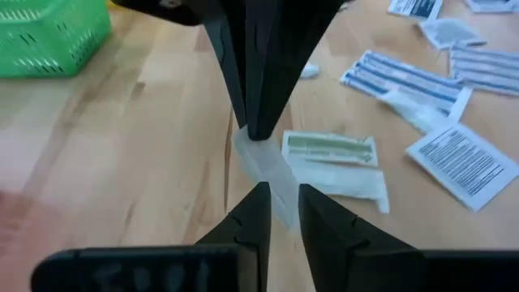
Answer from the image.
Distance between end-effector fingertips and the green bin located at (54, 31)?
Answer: about 22.6 centimeters
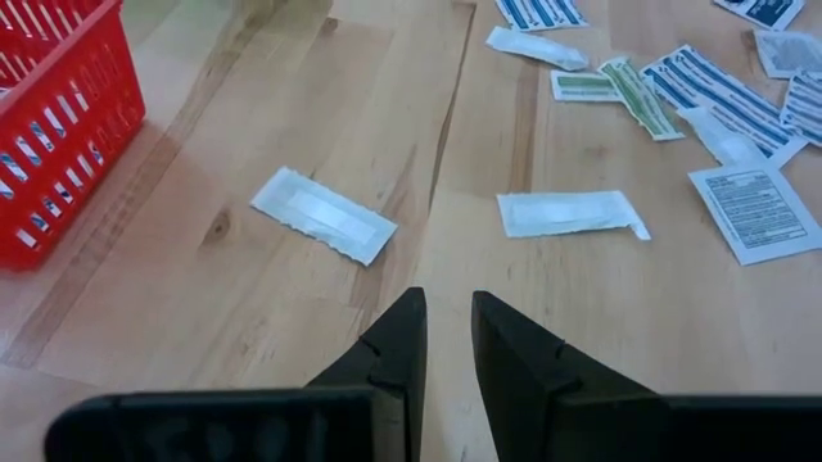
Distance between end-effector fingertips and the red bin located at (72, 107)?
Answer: about 15.4 centimeters
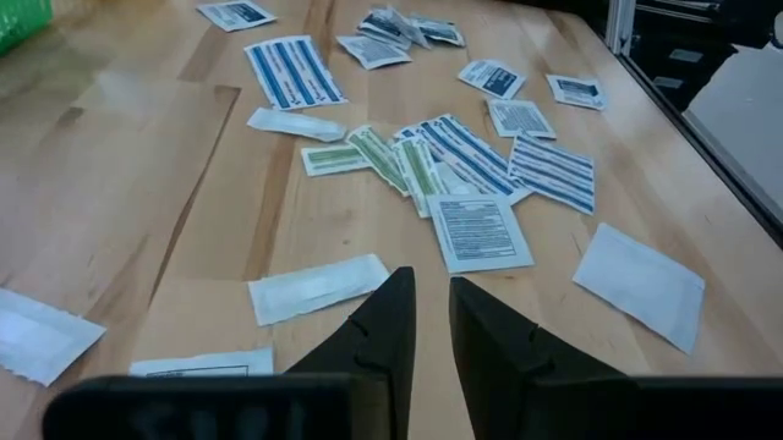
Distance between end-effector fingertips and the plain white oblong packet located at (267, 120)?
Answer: about 18.9 centimeters
